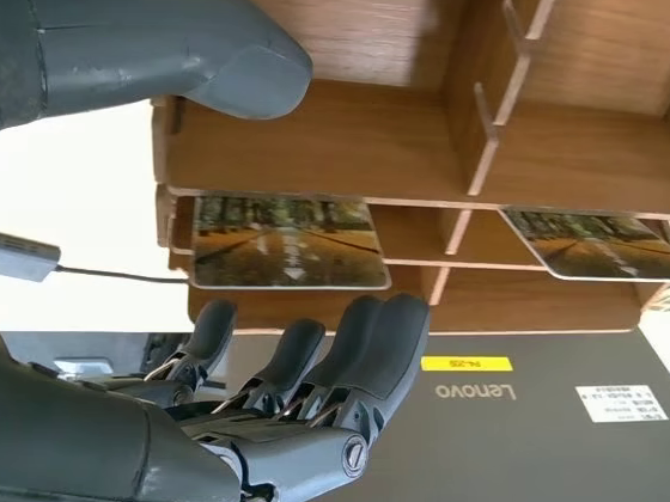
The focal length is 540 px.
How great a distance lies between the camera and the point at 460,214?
0.188 m

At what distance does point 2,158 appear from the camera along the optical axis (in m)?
0.336

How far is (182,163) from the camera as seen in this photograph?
0.549 feet

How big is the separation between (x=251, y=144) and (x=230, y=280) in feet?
0.184

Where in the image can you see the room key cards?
(288, 242)

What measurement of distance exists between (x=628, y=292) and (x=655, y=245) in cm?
6.6

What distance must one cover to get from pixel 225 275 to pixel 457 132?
101 millimetres

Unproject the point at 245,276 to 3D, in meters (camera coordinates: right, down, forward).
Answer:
(-0.024, 0.007, 0.144)

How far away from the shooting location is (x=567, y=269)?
160 mm

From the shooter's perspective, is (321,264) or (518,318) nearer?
(321,264)

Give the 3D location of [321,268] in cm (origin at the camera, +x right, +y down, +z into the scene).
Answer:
(-0.4, 0.5, 15.1)

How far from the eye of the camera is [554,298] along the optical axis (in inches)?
9.20

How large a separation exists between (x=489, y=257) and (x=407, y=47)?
8.3cm

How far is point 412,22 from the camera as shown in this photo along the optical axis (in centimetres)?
19.0

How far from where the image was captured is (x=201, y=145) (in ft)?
0.567

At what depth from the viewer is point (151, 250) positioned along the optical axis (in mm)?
464
